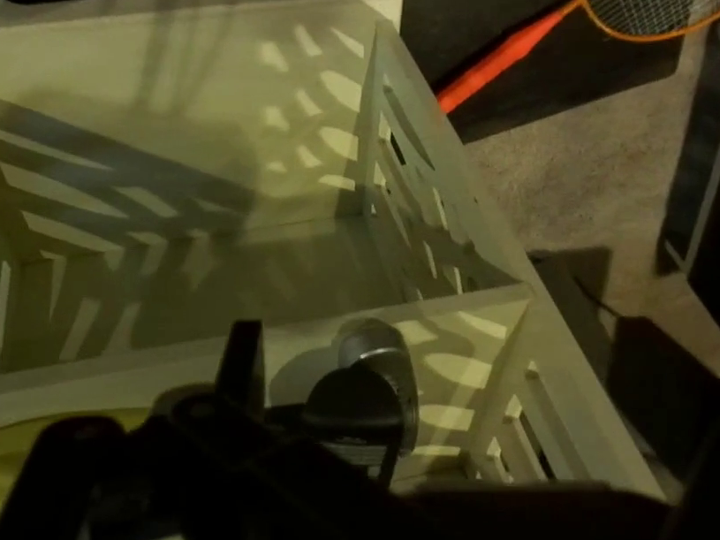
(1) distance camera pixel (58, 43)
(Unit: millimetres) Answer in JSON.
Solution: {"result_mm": 497}
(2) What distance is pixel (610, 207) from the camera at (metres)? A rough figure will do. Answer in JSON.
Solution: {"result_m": 1.59}
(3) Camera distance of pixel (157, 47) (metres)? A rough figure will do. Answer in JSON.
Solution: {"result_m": 0.52}
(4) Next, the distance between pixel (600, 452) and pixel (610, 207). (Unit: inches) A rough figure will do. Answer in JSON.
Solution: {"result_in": 54}
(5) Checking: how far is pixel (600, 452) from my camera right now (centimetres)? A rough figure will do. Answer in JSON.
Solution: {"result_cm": 33}
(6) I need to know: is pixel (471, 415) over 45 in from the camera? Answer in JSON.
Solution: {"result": false}
